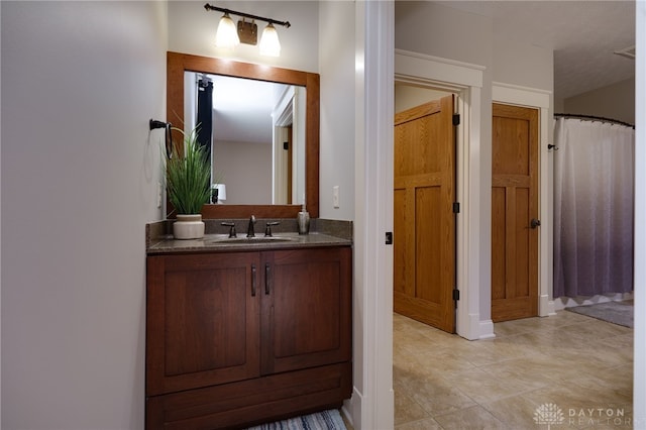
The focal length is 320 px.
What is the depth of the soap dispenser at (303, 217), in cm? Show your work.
Opposite edges: (303, 203), (303, 234)
Physical size ≈ 20.0 cm
Apparent size = 234 − 203 = 31 px
Distance from the camera = focal length × physical size / apparent size = 320 × 20.0 / 31 = 206.5 cm
